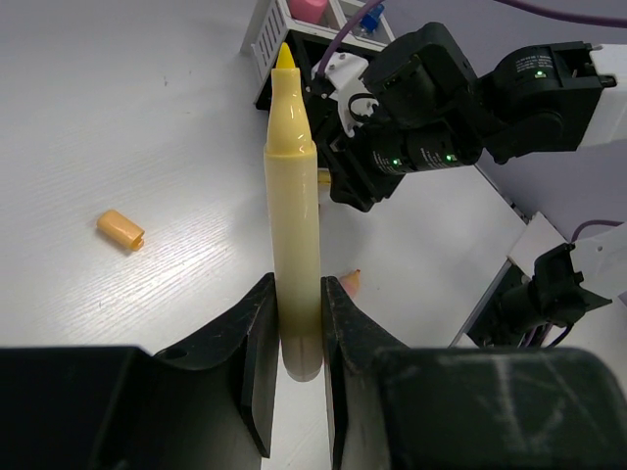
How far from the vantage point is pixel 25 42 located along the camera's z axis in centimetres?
43.1

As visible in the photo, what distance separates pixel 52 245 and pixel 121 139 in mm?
146

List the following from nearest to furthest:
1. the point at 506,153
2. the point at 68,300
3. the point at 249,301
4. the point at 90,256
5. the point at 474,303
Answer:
1. the point at 249,301
2. the point at 506,153
3. the point at 68,300
4. the point at 90,256
5. the point at 474,303

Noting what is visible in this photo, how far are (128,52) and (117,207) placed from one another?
235mm

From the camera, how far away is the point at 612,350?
67.0 centimetres

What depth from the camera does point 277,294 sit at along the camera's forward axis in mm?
124

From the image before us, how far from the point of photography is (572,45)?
294 mm

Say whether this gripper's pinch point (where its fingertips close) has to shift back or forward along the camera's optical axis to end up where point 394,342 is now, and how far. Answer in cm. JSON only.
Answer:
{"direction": "back", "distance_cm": 6.8}

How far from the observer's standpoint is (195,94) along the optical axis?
509mm

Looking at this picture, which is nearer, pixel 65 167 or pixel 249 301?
pixel 249 301

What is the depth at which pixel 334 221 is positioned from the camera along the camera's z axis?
0.518m

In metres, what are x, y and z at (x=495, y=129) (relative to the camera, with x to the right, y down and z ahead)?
(0.140, -0.087, 0.298)

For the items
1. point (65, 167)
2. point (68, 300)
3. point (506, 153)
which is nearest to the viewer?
point (506, 153)

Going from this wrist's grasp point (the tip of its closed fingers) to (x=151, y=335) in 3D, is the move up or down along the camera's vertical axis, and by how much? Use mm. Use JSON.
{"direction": "down", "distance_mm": 71}

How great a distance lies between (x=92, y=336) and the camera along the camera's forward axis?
32.9 centimetres

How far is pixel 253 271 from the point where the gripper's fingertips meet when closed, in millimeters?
286

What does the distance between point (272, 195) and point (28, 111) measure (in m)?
0.429

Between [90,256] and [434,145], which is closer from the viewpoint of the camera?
[434,145]

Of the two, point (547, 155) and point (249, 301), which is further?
point (547, 155)

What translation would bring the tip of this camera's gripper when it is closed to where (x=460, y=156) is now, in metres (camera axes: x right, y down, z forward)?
(0.132, -0.090, 0.182)

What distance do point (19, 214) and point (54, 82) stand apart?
17.3 cm

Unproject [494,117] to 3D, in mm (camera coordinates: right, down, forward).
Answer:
(137, -95, 294)

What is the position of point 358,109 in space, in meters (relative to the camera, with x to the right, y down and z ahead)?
(0.041, -0.130, 0.378)

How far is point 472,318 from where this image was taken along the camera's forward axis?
1.813 ft

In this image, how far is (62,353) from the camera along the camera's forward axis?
0.112 ft

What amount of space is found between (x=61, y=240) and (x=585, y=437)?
0.414 metres

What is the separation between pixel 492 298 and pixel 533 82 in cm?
38.3
